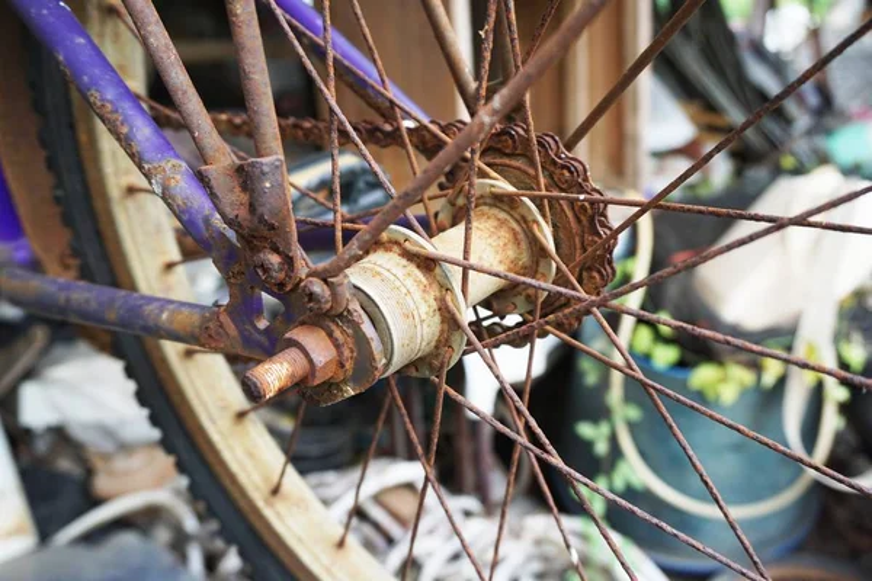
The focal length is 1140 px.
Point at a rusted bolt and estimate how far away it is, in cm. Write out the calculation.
Location: (294, 365)
Opposite edges: (246, 391), (332, 343)
Apparent span = √((332 − 246)² + (391 − 343)²) = 98 px
Actual span ≈ 3.4 cm
Distance from the camera = focal length × actual span ÷ apparent span = 1140 × 3.4 ÷ 98 = 39.6 cm
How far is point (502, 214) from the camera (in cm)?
46.9
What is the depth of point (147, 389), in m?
0.610
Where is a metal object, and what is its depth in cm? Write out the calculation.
Location: (436, 282)
Opposite edges: (377, 328), (538, 212)
Apparent span = √((538 − 377)² + (328 − 212)²) = 198 px
Actual span ≈ 7.3 cm
Distance from the camera = focal length × actual span ÷ apparent span = 1140 × 7.3 ÷ 198 = 42.0 cm
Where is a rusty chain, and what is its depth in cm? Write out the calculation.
Location: (500, 159)
Opposite edges: (156, 106), (609, 228)
Apparent span = √((609 − 156)² + (228 − 106)²) = 469 px
Actual span ≈ 19.6 cm
Distance from the camera = focal length × actual span ÷ apparent span = 1140 × 19.6 ÷ 469 = 47.6 cm
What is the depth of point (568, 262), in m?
0.478
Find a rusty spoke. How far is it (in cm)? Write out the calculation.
Location: (663, 416)
Opposite edges: (535, 233), (768, 578)
Apparent span = √((768 − 535)² + (578 − 233)²) = 416 px
Actual span ≈ 16.0 cm
Distance from the camera = focal length × actual span ÷ apparent span = 1140 × 16.0 ÷ 416 = 43.8 cm
